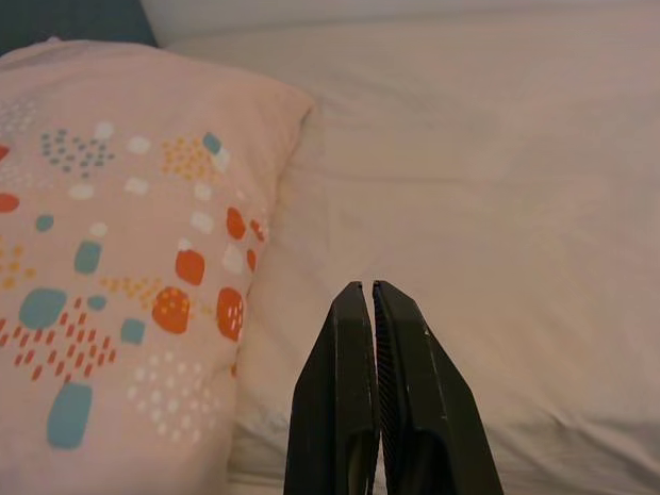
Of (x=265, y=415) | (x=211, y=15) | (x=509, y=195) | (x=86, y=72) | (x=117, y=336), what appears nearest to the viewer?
(x=117, y=336)

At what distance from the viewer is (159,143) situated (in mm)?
419

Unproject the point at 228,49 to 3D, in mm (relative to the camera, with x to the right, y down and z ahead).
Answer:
(-209, -406, 882)

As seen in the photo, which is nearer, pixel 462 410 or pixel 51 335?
pixel 462 410

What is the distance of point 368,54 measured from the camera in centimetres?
82.7

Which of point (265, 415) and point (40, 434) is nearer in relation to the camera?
point (40, 434)

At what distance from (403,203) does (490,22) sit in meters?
0.57

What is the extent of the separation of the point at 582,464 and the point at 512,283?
0.555 ft

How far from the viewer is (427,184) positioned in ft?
1.85

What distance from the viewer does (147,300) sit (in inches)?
12.79

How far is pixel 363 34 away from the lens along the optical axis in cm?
88.0

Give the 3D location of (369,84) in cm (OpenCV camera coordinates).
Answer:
(7.1, -29.0, 77.0)

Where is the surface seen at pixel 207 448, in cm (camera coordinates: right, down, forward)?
(-8.8, 14.5, 31.1)

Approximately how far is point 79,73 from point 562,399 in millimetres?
563

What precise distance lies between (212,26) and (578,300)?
2.877ft

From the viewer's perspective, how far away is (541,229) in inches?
19.54

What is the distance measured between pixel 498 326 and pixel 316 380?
1.244 ft

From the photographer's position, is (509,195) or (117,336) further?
(509,195)

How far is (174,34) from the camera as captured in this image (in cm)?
93.1

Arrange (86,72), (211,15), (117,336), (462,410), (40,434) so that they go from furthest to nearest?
(211,15), (86,72), (117,336), (40,434), (462,410)

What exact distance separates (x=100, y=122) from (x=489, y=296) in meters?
0.42

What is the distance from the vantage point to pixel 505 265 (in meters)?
0.47

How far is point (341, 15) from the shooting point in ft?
2.97
